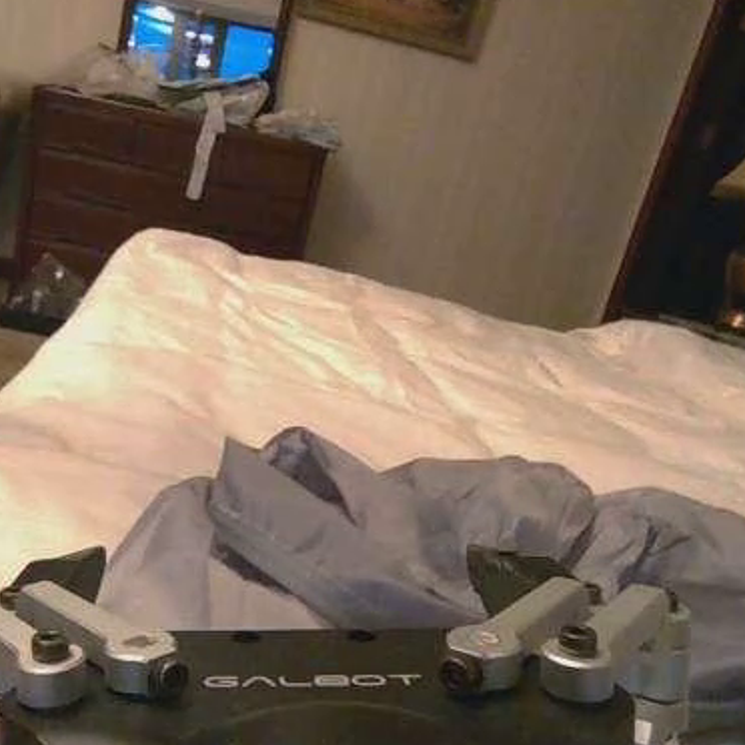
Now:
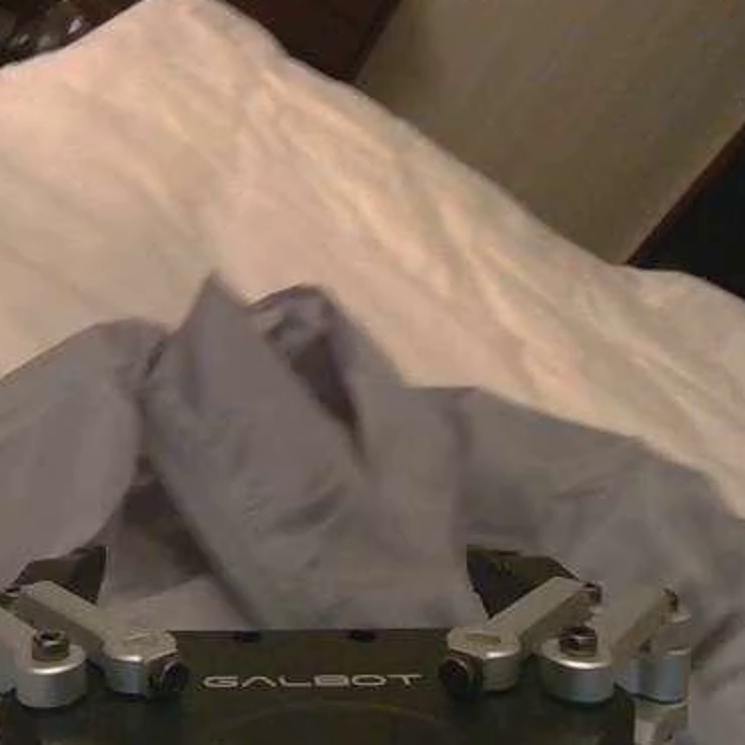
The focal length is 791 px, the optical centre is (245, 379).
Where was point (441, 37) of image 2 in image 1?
[368, 185]
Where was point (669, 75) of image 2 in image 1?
[573, 154]
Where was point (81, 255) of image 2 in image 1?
[145, 451]
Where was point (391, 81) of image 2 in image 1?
[338, 233]
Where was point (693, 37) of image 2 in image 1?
[580, 119]
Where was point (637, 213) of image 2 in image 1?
[594, 274]
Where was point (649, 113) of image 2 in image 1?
[569, 189]
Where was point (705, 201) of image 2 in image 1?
[648, 246]
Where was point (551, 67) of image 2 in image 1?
[470, 180]
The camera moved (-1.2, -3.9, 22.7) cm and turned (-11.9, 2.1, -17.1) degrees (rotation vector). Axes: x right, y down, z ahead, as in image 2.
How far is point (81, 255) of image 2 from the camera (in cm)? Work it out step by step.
Match in image 1: (145, 451)
Lens distortion: small
With the camera's turn undone = (145, 451) rotated by (11.9, -2.1, 17.1) degrees = (123, 251)
Shift in x = 123 - 81 = 42 px
Pixels from centre = 123 - 245 = -122 px
Depth = (focal length * move right - pixels from centre * move ahead) / shift = (791 * (-1.2) - (-122) * 22.7) / 42 = (-949.2 - (-2769.4)) / 42 = 1820.2 / 42 = 43.3 cm
